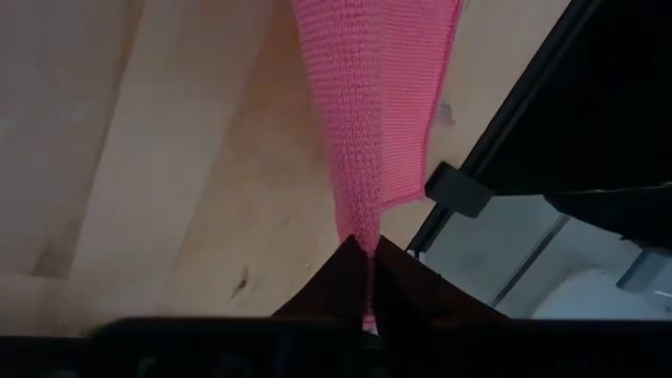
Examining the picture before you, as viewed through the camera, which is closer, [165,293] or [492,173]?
[165,293]

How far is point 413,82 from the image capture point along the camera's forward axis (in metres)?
0.180

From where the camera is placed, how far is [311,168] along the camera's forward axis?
191 millimetres

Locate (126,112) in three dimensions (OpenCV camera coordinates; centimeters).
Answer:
(-9.1, -3.4, 14.4)

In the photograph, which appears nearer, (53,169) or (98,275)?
(53,169)

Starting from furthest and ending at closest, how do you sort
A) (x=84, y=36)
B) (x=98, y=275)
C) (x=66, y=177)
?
(x=98, y=275), (x=66, y=177), (x=84, y=36)

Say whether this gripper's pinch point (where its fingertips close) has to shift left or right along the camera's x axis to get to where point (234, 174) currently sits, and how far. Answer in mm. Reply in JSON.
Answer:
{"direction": "left", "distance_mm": 64}

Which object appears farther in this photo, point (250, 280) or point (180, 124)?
point (250, 280)

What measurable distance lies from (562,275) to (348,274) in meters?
2.117

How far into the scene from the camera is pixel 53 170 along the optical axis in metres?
0.145

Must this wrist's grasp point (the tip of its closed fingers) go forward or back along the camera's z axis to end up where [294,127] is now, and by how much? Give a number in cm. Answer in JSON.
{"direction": "forward", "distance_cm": 6.6}

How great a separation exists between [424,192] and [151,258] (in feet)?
0.555

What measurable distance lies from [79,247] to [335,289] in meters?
0.161

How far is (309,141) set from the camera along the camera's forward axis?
0.182m

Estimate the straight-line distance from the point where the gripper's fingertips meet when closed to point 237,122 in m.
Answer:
0.095

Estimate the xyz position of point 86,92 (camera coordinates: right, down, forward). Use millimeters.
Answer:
(-102, -40, 136)

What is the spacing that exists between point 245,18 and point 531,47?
169 mm

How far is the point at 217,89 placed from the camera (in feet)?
0.501

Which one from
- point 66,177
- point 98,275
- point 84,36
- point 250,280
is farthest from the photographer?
point 250,280

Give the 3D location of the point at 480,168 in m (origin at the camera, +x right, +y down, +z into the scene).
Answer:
(0.099, -0.016, 0.237)

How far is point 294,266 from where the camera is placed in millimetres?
224

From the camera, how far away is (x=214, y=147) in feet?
0.543

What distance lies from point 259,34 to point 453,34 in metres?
0.099

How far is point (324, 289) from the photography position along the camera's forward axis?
2.67 inches

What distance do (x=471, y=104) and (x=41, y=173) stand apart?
22.4cm

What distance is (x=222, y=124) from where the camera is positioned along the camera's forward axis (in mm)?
161

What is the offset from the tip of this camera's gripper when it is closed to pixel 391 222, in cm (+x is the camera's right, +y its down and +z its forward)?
(2.6, 0.2, 12.7)
